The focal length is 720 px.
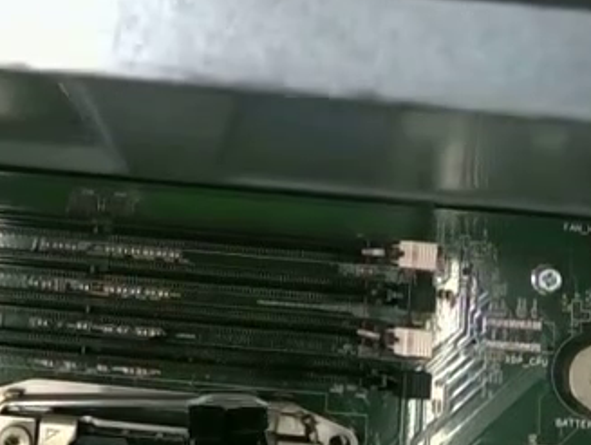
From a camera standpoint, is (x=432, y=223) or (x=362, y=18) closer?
(x=362, y=18)

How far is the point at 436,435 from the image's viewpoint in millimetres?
197

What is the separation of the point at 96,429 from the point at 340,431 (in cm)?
6.2

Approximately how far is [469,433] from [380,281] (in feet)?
0.153

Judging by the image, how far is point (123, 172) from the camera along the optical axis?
181 millimetres

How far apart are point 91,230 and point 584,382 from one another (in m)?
0.131

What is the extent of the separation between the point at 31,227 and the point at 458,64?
0.516 feet

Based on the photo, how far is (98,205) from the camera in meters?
0.183

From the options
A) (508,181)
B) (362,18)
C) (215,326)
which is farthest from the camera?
(215,326)

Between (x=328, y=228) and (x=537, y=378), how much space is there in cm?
6.7

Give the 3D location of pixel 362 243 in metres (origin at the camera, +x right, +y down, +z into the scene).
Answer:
(0.017, 0.005, 0.192)

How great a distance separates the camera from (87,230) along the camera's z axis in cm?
18.2

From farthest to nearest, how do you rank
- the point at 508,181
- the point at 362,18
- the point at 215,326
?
the point at 215,326, the point at 508,181, the point at 362,18

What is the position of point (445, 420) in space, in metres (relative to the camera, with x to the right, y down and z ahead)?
(0.038, 0.051, 0.197)

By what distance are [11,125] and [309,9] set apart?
11.9cm

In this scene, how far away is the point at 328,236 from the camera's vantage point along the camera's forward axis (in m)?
0.192

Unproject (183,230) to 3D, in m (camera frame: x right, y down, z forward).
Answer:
(-0.029, 0.002, 0.186)

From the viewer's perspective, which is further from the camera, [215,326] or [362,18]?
[215,326]

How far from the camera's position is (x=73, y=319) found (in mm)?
181

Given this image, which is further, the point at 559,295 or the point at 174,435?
the point at 559,295

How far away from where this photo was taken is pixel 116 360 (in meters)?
0.182

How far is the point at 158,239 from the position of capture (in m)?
0.185

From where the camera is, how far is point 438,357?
19.7 cm
